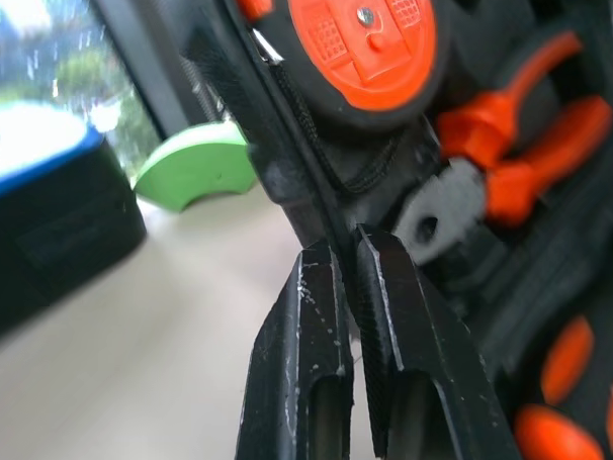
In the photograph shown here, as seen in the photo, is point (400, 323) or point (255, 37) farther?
point (255, 37)

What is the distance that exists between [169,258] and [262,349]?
0.271 metres

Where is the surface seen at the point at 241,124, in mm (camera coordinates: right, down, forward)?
(-15, -25, 95)

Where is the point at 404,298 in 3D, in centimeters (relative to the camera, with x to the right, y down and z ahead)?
(1.7, 1.2, 6.7)

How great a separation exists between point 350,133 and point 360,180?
0.013 m

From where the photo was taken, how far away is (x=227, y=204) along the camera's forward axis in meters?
0.356

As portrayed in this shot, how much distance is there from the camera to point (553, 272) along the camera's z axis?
0.454 ft

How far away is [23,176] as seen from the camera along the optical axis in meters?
0.244

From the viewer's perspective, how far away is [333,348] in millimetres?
60

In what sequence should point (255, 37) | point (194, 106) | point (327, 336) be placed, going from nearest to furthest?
point (327, 336)
point (255, 37)
point (194, 106)

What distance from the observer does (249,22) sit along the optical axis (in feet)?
0.273

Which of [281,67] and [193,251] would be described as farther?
[193,251]

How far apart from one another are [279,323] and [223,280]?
0.686 feet

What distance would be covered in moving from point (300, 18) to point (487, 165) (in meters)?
0.073

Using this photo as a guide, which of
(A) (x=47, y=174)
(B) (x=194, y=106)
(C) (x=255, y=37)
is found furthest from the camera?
(B) (x=194, y=106)

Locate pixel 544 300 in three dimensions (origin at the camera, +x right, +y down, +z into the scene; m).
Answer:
(0.081, 0.024, 0.134)

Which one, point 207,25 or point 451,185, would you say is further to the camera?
point 451,185

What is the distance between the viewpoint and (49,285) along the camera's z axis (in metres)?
0.272

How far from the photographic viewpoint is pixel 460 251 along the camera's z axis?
12.7cm

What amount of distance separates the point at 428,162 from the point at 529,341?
0.220 feet

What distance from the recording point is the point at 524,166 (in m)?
0.131

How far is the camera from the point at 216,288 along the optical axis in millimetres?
263
